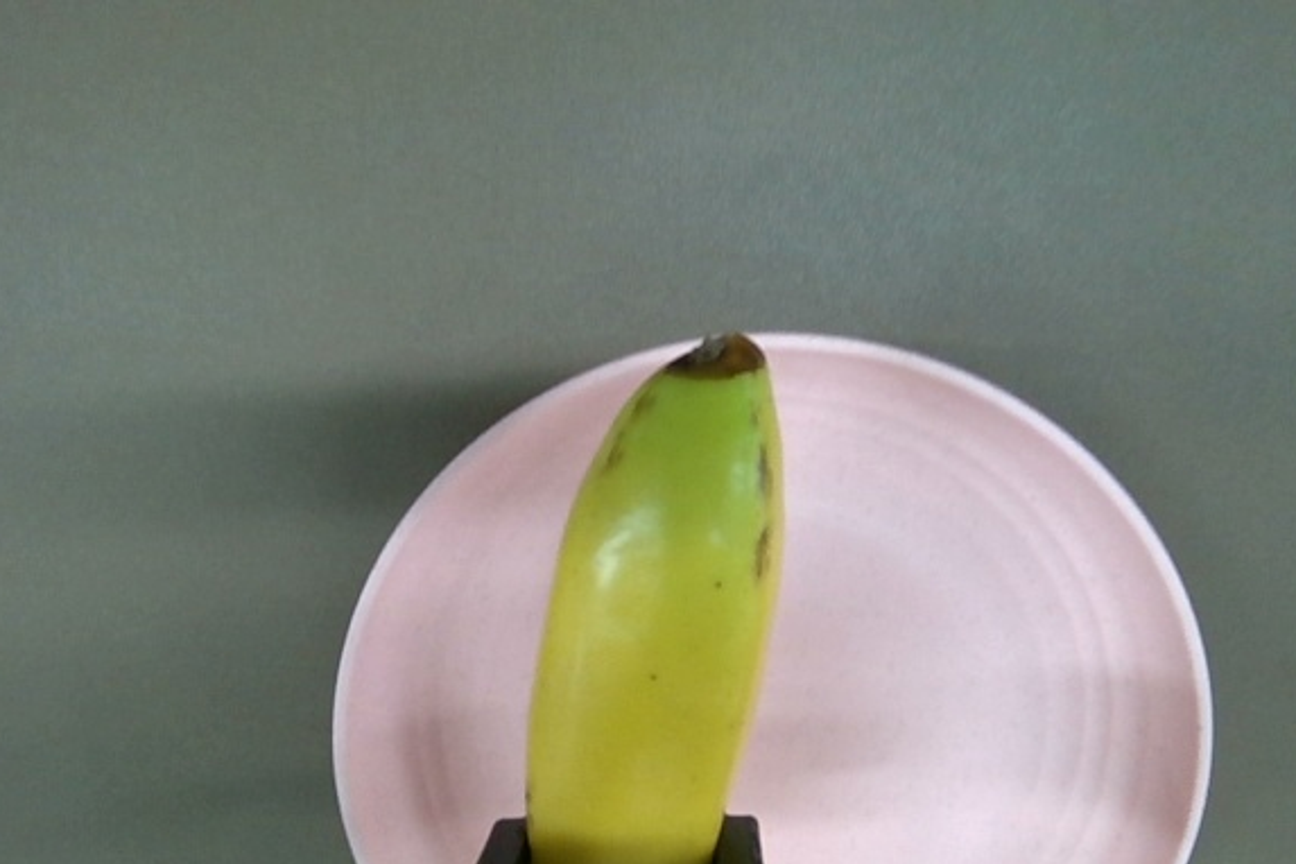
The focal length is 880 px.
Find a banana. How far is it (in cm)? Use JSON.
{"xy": [663, 598], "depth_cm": 12.5}
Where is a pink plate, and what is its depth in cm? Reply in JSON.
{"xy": [975, 763], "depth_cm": 21.5}
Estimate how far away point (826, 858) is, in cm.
22.3
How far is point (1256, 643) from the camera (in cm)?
21.3
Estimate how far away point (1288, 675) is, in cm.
21.5
